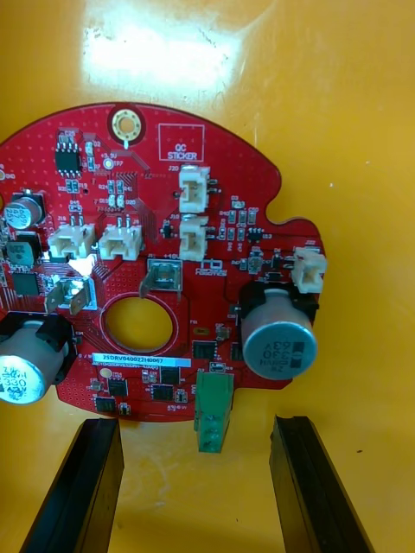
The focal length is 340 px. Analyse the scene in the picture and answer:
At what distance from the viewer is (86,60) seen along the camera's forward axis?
80 millimetres

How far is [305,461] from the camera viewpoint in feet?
0.27

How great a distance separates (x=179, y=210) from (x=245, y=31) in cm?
4.4

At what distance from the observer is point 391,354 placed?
9.8 centimetres

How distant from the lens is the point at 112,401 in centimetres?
10.3

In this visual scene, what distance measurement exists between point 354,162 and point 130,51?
0.06 metres

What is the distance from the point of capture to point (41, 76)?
3.19 inches

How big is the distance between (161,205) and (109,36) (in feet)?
0.14

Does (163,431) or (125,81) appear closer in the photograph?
(125,81)

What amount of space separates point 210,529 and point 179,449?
3.8cm

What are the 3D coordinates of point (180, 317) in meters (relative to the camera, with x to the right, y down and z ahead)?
(-0.005, 0.013, 0.089)

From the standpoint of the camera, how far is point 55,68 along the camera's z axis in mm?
81

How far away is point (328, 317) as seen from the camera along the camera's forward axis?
0.313ft

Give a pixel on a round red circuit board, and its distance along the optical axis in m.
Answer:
(155,258), 0.081 m

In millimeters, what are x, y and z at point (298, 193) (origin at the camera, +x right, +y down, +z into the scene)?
(25, -19, 86)

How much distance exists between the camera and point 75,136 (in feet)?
0.23

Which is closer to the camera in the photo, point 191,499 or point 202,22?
point 202,22

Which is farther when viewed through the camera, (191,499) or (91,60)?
(191,499)
